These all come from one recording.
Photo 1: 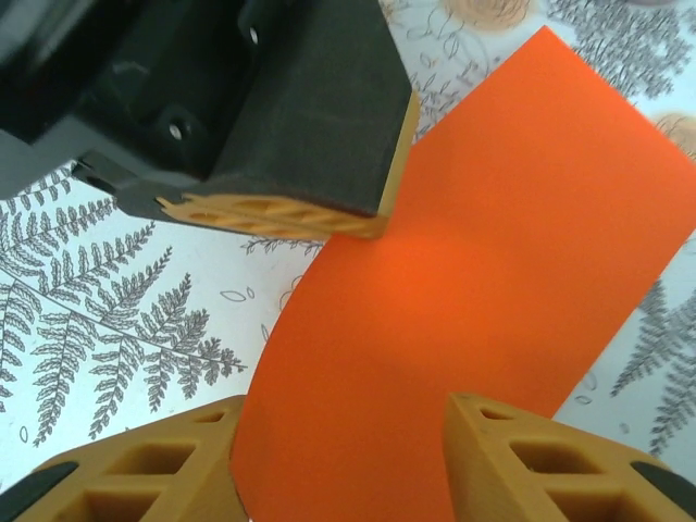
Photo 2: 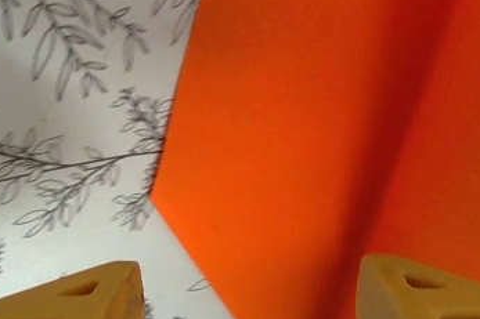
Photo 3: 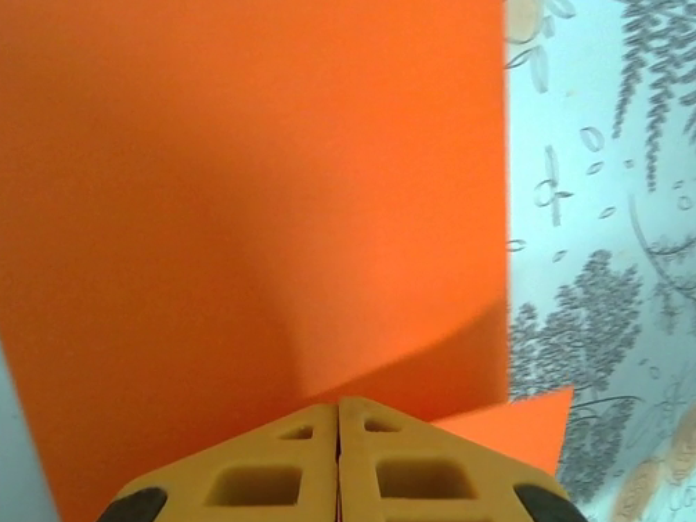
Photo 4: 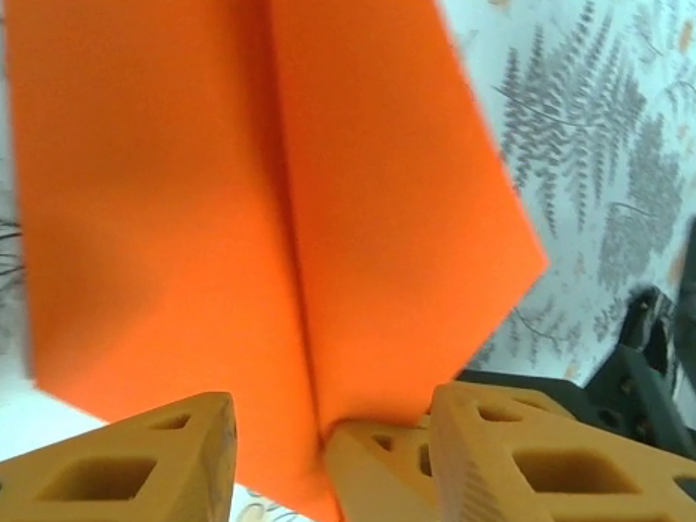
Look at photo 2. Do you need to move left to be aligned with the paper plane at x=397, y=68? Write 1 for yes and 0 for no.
0
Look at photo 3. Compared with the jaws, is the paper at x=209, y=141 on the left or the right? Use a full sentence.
Measured against the claw, the paper at x=209, y=141 lies left.
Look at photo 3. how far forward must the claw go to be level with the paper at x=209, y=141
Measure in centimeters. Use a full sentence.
The gripper's remaining advance to be level with the paper at x=209, y=141 is 1.1 cm.
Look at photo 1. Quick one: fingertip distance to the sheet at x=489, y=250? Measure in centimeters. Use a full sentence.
The sheet at x=489, y=250 lies roughly 7.9 cm from the fingertips.
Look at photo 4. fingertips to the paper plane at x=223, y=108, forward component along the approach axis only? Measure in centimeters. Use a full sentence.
The along-axis distance from the fingertips to the paper plane at x=223, y=108 works out to 4.2 cm.
